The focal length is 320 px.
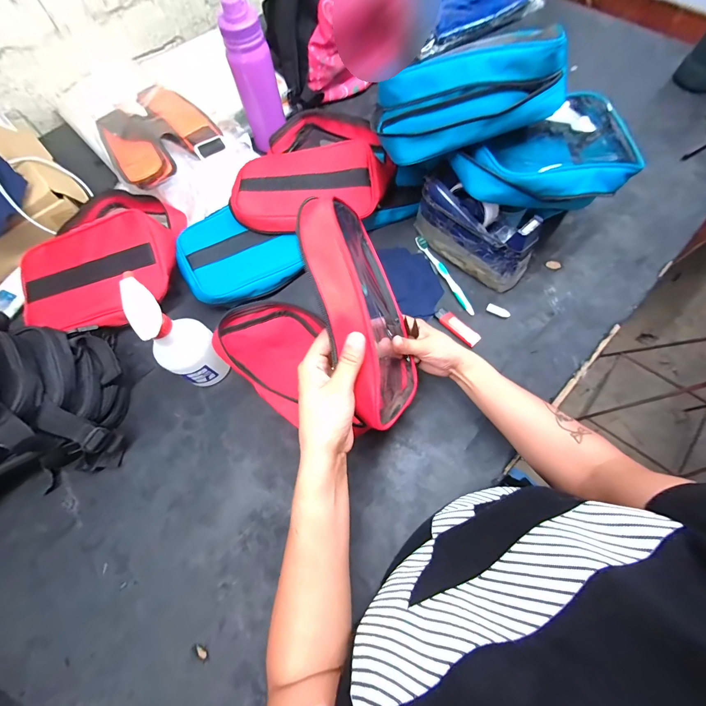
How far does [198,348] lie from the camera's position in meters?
0.451

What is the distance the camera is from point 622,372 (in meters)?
1.259

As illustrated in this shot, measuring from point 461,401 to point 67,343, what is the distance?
22.68 inches

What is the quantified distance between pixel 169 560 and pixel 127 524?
0.270 ft

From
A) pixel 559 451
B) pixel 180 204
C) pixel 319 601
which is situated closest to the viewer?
pixel 319 601

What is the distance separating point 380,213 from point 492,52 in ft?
0.840

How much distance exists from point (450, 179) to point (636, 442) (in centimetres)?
128.7

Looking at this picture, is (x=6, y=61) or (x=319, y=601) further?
(x=6, y=61)

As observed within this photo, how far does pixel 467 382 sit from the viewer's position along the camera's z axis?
428 millimetres

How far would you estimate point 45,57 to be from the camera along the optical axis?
28.48 inches

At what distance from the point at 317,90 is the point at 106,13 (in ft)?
1.731

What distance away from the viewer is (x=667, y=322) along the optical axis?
1.281 m

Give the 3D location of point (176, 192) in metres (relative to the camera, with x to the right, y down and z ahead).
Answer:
(-0.320, -0.291, 0.577)

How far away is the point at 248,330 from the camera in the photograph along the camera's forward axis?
0.491 meters

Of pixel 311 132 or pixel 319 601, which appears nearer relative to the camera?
pixel 319 601

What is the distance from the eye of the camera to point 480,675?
170 mm

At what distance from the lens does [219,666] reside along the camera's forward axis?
0.376 meters

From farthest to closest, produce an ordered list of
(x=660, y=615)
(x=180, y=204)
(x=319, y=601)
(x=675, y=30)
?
(x=675, y=30) > (x=180, y=204) > (x=319, y=601) > (x=660, y=615)

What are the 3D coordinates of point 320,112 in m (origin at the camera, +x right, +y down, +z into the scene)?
(-0.066, -0.488, 0.648)

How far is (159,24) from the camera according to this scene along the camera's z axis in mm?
808

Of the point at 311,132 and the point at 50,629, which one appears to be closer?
the point at 50,629

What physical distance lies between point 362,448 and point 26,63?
110.7cm

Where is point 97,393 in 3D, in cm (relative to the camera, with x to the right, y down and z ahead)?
(-36.5, 5.7, 45.5)
